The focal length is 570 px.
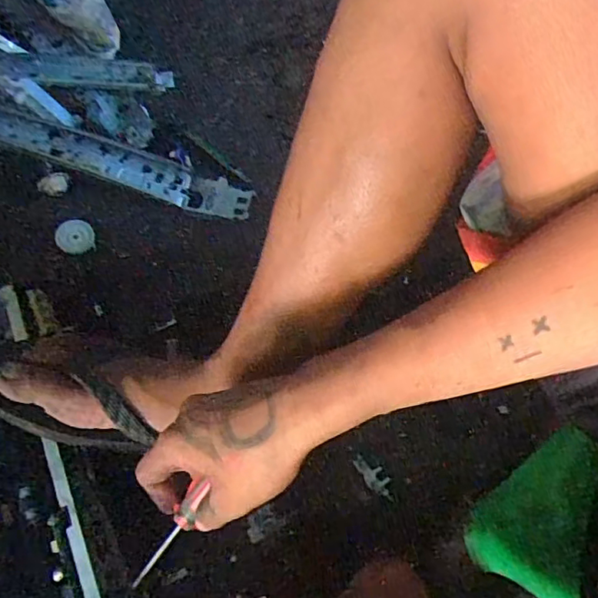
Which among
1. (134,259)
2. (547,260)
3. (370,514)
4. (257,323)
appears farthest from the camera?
(134,259)

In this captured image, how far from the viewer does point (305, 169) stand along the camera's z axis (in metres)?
0.392

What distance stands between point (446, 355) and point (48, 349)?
35.4cm

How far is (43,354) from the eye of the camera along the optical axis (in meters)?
0.495

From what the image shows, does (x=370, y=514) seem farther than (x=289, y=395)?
Yes

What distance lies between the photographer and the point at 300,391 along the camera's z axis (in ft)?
1.087

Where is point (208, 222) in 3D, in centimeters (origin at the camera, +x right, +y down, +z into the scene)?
(-12.0, -10.1, 75.7)

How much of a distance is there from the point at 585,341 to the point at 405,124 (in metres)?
0.164

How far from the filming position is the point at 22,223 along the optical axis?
71.8cm

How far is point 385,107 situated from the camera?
0.349 m

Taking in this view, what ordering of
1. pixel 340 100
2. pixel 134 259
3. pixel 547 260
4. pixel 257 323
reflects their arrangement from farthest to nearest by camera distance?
pixel 134 259, pixel 257 323, pixel 340 100, pixel 547 260

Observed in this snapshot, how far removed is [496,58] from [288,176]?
15.6 centimetres

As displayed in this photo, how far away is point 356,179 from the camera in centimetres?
37.0

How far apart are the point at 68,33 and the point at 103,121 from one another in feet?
0.566

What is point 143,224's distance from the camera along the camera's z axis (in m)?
0.755

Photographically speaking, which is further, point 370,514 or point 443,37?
point 370,514

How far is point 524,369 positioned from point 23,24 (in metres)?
0.867

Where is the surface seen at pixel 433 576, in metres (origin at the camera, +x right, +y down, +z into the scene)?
(0.136, 0.280, 0.577)

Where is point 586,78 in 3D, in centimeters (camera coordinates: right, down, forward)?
(15.7, -12.0, 31.2)

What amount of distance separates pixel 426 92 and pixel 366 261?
118 mm

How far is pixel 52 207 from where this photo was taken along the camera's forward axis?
0.747m

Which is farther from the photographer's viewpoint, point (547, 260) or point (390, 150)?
point (390, 150)

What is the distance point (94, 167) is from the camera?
29.96 inches
